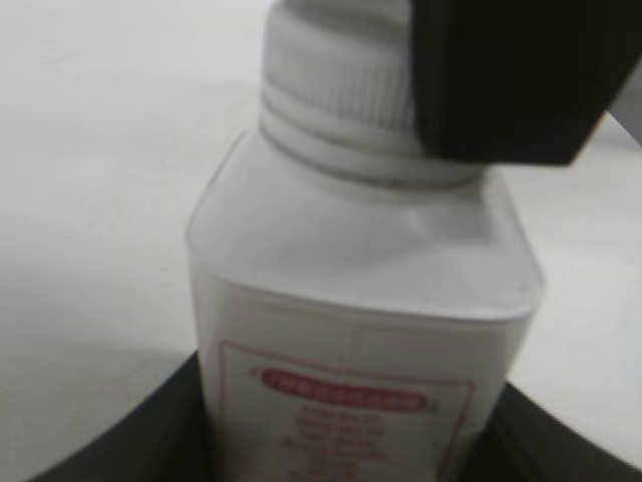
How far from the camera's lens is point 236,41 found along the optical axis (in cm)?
46.9

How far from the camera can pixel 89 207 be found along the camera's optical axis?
0.773 feet

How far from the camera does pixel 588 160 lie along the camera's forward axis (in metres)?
0.340

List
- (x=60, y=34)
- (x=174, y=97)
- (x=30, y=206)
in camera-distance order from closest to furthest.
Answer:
(x=30, y=206)
(x=174, y=97)
(x=60, y=34)

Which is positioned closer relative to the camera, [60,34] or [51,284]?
[51,284]

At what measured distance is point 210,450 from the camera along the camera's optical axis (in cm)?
9.8

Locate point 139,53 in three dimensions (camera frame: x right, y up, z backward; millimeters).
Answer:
(-151, 142, -413)

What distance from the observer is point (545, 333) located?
201mm

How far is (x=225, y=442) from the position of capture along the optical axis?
9.0cm

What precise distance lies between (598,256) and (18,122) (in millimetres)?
330

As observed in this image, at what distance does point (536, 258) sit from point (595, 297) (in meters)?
0.029

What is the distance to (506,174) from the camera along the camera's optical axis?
1.013 ft

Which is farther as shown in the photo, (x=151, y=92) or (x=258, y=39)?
(x=258, y=39)

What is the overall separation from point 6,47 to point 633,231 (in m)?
0.456

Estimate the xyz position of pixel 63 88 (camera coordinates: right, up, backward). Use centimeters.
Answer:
(-17.6, 9.3, -34.1)

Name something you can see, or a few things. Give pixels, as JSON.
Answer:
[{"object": "cap", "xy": [336, 84]}]

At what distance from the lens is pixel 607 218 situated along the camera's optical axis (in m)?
0.280

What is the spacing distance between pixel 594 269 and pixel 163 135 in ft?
0.817
